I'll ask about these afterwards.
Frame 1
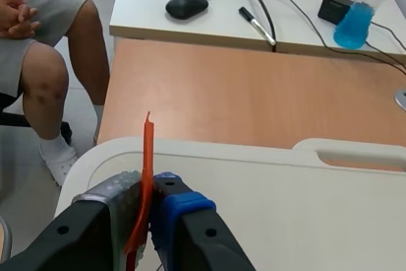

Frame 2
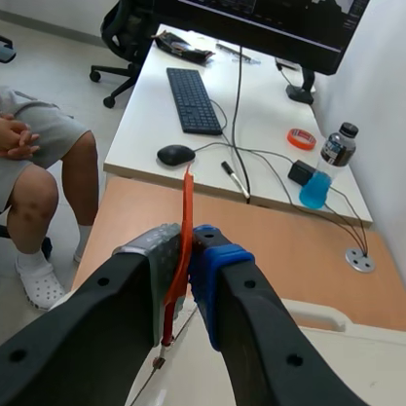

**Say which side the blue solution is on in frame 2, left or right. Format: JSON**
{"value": "right"}

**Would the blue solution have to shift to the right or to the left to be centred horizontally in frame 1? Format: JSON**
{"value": "left"}

